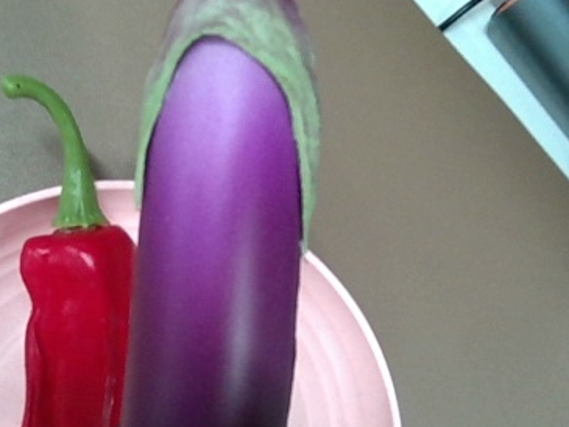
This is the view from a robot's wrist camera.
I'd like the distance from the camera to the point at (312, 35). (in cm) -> Looks like 26.2 cm.
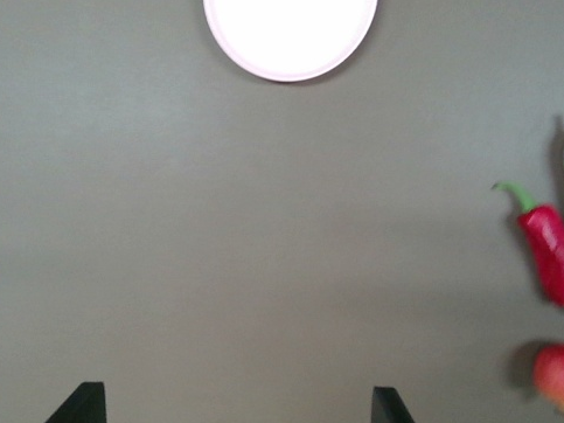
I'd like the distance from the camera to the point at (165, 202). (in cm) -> Looks like 58.5 cm.
